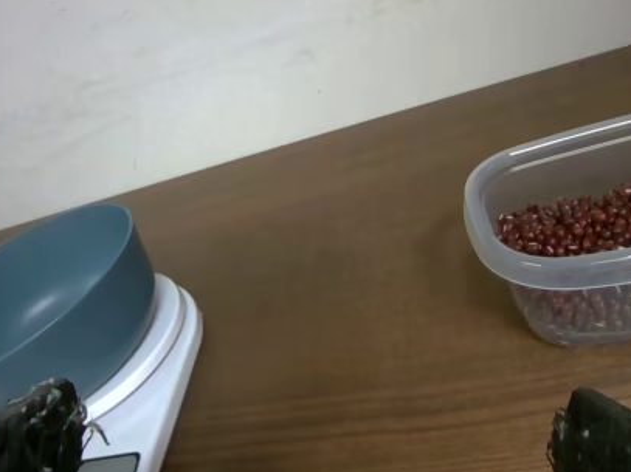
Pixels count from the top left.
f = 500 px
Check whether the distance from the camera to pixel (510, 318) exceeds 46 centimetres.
no
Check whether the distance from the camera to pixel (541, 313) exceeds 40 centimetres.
no
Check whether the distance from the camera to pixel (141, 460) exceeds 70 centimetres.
no
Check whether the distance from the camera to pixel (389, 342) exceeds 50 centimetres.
no
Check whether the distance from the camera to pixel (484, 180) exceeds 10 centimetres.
yes
